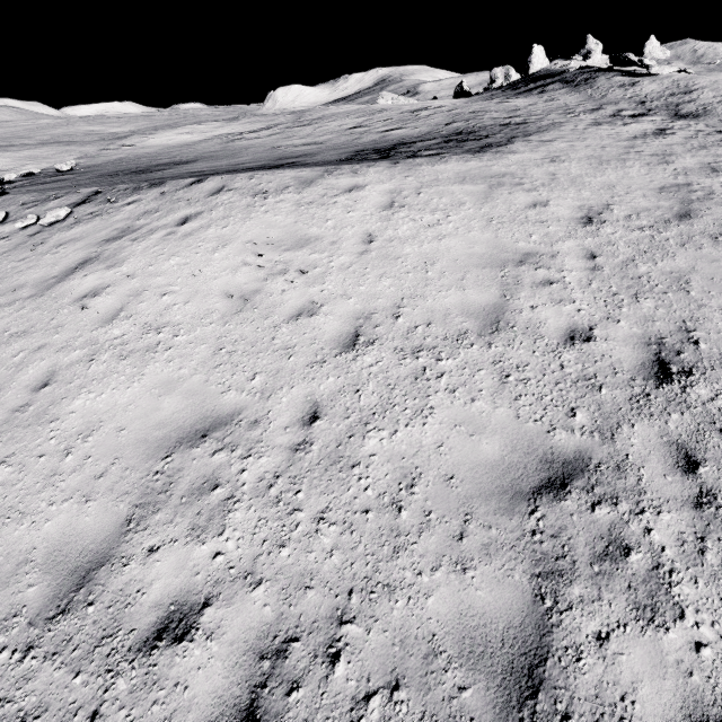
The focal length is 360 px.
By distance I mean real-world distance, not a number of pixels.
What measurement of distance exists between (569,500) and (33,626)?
5.24 m

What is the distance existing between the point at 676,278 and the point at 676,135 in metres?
12.0

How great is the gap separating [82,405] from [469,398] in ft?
17.1

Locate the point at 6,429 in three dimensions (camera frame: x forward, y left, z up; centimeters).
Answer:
(484, 475, -91)

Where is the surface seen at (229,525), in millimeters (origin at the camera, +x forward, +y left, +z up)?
(3781, 1377, -1719)

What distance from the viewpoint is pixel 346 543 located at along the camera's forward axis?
11.7 ft

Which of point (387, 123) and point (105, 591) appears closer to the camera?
point (105, 591)

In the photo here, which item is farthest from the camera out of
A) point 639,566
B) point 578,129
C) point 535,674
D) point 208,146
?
point 208,146

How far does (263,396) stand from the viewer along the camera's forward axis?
480 centimetres

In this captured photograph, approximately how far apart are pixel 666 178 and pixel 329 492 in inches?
453

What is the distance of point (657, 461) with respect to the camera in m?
3.80

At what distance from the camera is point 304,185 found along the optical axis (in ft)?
28.4

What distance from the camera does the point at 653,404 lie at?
431cm

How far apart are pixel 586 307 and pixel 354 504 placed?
4658 mm

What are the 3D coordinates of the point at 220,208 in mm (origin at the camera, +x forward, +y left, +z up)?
(8094, 3149, 3427)

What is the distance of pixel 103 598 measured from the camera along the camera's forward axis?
3.45 metres

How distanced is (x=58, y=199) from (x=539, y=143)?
48.3 feet

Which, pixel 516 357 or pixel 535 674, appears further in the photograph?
pixel 516 357

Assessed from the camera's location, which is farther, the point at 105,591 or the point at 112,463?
the point at 112,463

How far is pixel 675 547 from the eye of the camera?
3.24 m

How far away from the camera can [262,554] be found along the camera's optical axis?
3576mm

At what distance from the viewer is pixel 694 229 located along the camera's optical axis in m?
7.13

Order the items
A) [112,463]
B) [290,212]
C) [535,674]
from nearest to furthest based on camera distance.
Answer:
[535,674]
[112,463]
[290,212]
